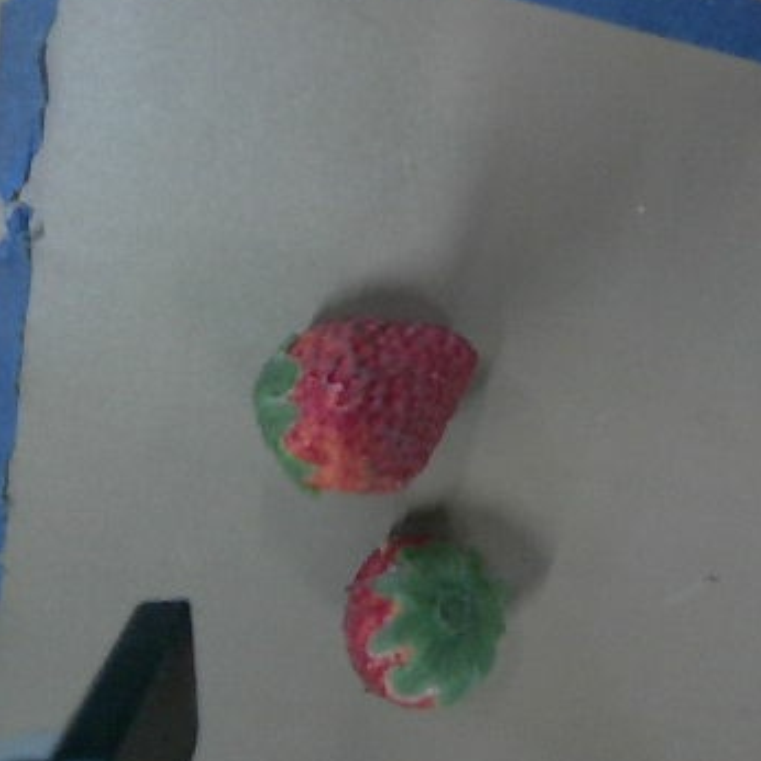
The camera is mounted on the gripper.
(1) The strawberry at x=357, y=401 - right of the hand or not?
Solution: No
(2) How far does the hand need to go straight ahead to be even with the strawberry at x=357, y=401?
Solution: About 1.1 cm.
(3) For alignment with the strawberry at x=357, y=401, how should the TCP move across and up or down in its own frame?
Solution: 2.3 cm left, 3.2 cm up.
